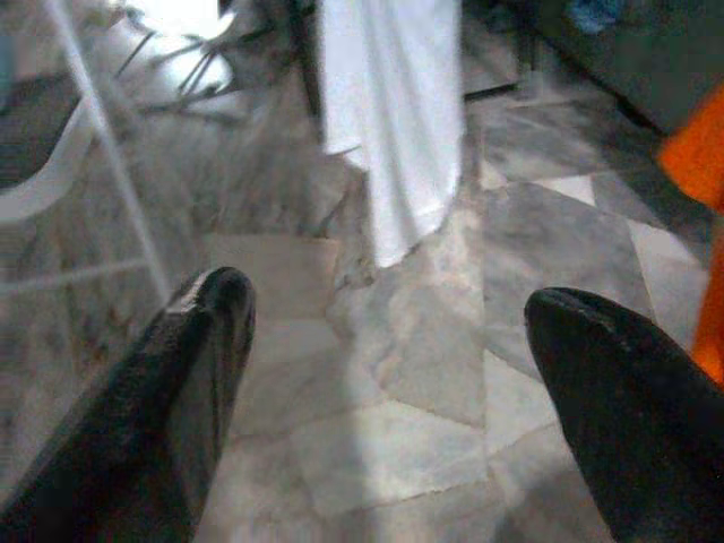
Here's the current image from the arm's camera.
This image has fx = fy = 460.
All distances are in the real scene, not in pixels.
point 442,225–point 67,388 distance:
782 millimeters.
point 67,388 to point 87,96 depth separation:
154 millimeters.
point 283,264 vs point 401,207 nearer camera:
Point 401,207.
